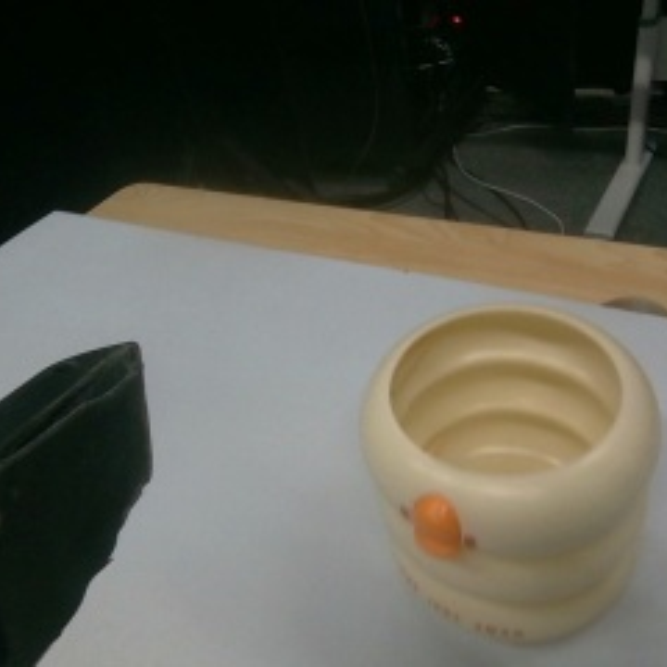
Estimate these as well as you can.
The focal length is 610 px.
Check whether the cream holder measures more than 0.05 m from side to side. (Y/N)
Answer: Y
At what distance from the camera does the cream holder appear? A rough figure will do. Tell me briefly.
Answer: Looking through the camera, the cream holder is about 0.26 m away.
